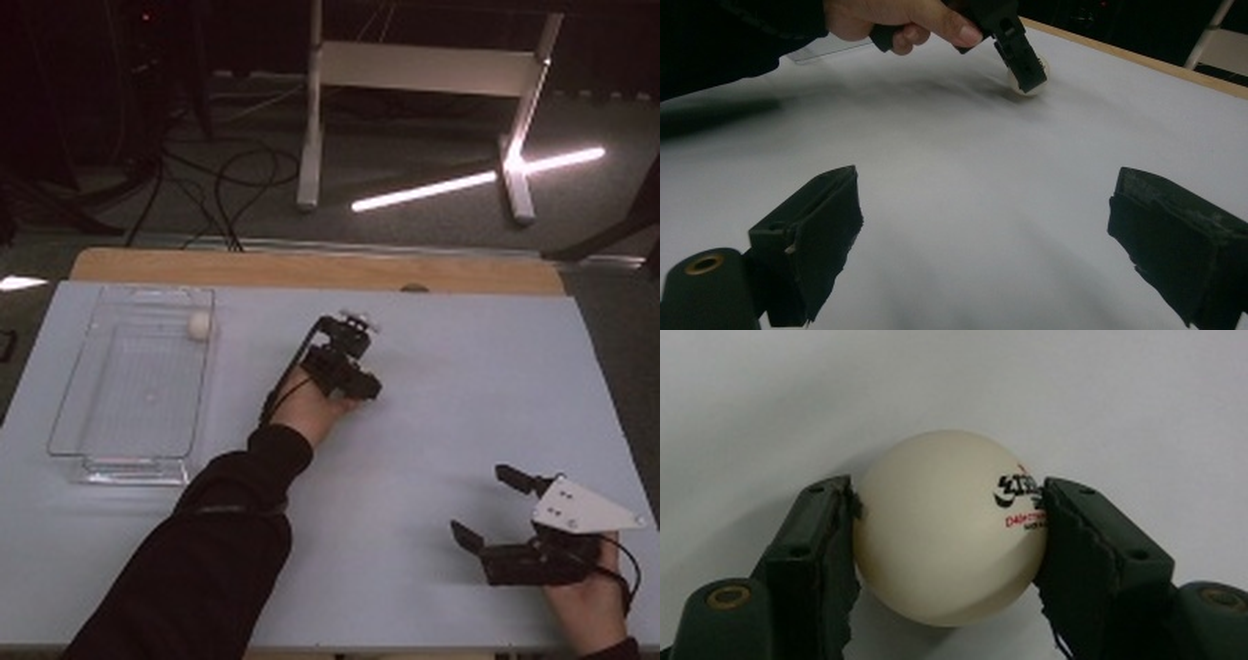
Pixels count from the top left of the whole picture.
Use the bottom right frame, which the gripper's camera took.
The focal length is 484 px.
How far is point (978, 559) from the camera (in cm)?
7.3
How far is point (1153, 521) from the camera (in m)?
0.127
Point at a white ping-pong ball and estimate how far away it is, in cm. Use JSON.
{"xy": [947, 530], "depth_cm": 7.3}
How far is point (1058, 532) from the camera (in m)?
0.084
